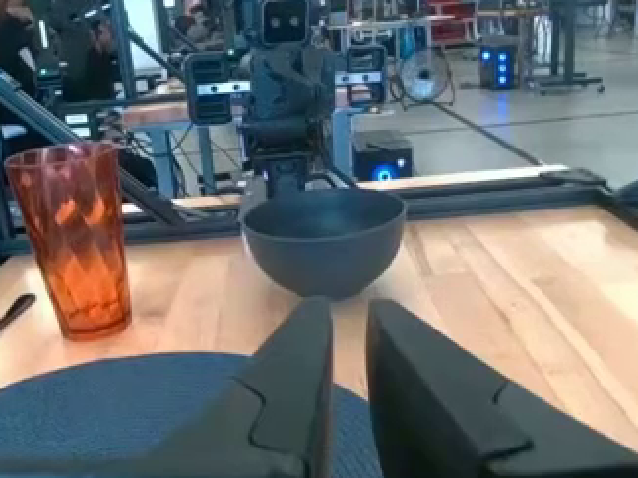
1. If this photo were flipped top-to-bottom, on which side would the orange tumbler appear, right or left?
Left
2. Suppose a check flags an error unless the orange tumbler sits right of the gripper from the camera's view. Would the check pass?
No
